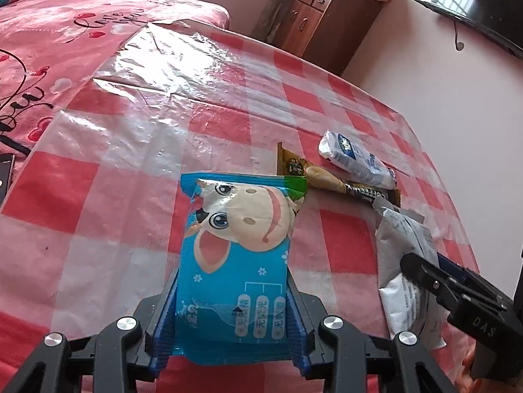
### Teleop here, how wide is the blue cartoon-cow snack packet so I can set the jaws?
1.8 inches

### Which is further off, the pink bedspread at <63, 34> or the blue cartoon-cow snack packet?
the pink bedspread

